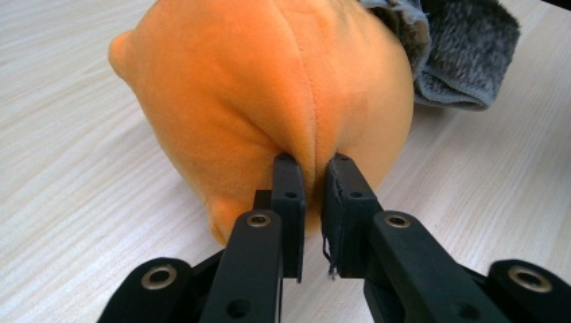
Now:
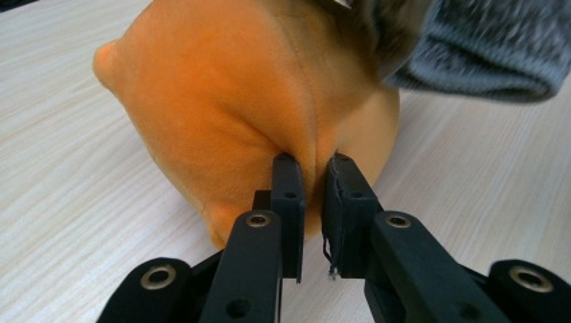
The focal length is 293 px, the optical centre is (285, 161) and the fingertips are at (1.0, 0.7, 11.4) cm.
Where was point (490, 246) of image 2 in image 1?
[506, 241]
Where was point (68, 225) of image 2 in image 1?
[81, 207]
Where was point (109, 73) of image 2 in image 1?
[123, 63]
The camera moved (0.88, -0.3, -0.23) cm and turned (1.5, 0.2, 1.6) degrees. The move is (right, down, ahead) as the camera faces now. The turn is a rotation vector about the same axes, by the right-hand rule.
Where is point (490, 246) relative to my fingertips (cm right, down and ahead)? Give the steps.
Match in image 1: (506, 241)
Lens distortion: small
Without the rotation = (506, 241) rotated by (-1.5, -0.2, -1.6) degrees = (508, 243)
Disparity in x = 508 - 490 = 18 px
Pixels from centre = 508 - 285 = 223 px
Depth = (focal length * move right - pixels from centre * move ahead) / disparity = (293 * 0.88 - 223 * (-0.23)) / 18 = (257.84 - (-51.29)) / 18 = 309.13 / 18 = 17.2 cm
Right of the camera: about 12.2 cm
Down from the camera: about 5.1 cm
Offset = (right, down, depth) - fingertips = (12.2, 5.1, 17.2) - (1.0, 0.7, 11.4) = (11.2, 4.4, 5.8) cm
If I closed now, would that point be between the fingertips? no
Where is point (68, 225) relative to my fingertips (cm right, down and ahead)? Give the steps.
Match in image 1: (81, 207)
Lens distortion: small
Without the rotation = (81, 207) rotated by (-1.5, -0.2, -1.6) degrees = (80, 221)
Disparity in x = 80 - 68 = 12 px
Pixels from centre = 80 - 285 = -205 px
Depth = (focal length * move right - pixels from centre * move ahead) / disparity = (293 * 0.88 - (-205) * (-0.23)) / 12 = (257.84 - 47.15) / 12 = 210.69 / 12 = 17.6 cm
Right of the camera: about -13.2 cm
Down from the camera: about 3.9 cm
Offset = (right, down, depth) - fingertips = (-13.2, 3.9, 17.6) - (1.0, 0.7, 11.4) = (-14.2, 3.2, 6.2) cm
If I closed now, would that point be between the fingertips? no
